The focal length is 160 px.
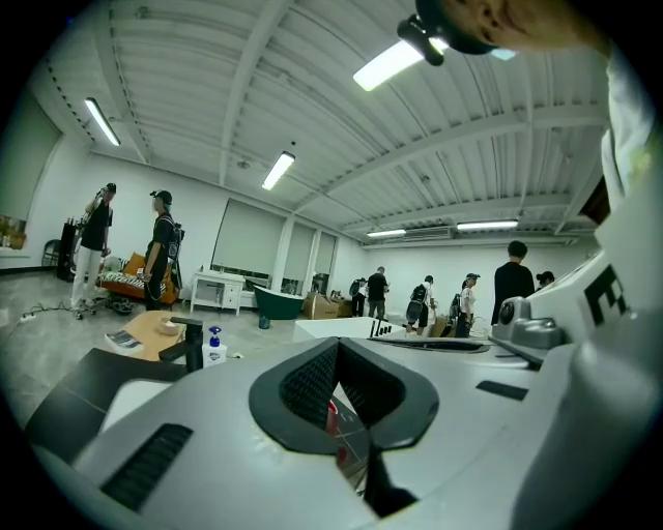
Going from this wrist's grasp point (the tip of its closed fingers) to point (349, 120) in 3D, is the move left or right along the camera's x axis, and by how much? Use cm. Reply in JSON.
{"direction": "right", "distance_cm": 16.4}

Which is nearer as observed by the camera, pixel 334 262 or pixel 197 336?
pixel 197 336

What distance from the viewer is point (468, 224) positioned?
7.787 ft

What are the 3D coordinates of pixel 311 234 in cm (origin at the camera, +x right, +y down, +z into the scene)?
(-69.1, -85.7, 460.4)

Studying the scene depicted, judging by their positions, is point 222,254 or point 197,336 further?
point 222,254

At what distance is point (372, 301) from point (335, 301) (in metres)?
1.135

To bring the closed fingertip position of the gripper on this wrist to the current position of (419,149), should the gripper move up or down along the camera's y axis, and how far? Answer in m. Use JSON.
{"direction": "up", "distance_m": 1.356}

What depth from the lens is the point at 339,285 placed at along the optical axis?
5.026 m

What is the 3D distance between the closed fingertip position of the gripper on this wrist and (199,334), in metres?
0.477

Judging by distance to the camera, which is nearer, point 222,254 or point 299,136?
point 299,136

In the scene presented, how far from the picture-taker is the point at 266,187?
2.544 meters

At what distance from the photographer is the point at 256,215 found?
364.8 centimetres

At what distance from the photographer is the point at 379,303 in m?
3.693

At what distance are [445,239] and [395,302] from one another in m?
2.318

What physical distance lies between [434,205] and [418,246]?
179.6cm

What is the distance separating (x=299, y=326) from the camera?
1603 millimetres

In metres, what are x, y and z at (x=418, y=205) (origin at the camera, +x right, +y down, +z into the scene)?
(1.714, -1.183, 2.881)

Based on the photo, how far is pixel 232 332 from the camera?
207.3 cm

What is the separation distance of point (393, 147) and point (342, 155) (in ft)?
2.363

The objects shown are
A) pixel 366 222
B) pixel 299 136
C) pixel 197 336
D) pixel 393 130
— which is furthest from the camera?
pixel 366 222

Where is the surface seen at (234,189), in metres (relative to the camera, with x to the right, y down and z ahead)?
(-2.223, -1.634, 2.957)

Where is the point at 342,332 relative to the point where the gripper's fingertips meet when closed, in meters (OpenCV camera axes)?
(0.079, 0.710, 1.507)

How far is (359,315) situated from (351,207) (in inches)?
120.63

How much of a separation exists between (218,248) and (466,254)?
612.3 cm

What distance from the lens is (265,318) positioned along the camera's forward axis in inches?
102.53

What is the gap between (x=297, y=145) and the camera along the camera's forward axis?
1.881m

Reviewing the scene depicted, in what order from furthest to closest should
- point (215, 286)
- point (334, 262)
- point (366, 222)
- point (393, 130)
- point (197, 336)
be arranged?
point (334, 262)
point (366, 222)
point (215, 286)
point (393, 130)
point (197, 336)
